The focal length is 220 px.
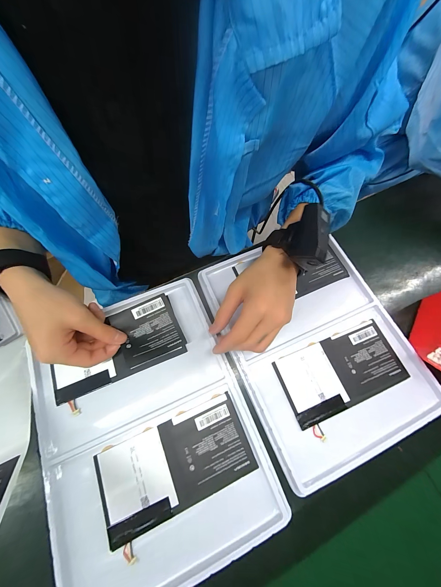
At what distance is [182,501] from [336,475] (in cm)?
18.5

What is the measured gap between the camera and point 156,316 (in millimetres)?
305

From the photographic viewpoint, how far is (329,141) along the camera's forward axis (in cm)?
25.6

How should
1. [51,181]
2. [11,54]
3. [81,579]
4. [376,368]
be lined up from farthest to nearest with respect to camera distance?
1. [376,368]
2. [81,579]
3. [51,181]
4. [11,54]

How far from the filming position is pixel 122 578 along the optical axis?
0.220m

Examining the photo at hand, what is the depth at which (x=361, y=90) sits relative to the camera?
214 millimetres

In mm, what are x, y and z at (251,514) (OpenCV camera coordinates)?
(35, 248, 244)

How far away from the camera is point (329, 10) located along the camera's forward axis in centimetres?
13.1

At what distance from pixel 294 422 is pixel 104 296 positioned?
1.237 feet

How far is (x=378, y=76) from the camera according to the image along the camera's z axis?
0.665 feet

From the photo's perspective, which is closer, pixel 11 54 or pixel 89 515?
pixel 11 54

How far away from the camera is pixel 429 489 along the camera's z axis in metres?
0.285

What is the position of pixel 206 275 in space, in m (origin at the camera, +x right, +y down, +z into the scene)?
(-0.023, -0.030, 0.351)

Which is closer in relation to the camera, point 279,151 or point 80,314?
point 279,151

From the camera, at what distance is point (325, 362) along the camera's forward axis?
31.1 centimetres

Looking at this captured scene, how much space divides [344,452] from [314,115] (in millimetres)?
377

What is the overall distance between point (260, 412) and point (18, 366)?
339mm

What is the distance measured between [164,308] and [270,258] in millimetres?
159

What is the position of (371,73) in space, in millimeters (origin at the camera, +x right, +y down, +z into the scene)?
(142, -207, 204)

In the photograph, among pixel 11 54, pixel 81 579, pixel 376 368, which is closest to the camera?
pixel 11 54

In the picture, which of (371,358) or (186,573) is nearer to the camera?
(186,573)

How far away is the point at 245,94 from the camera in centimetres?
15.9

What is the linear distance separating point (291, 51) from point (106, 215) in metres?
0.198
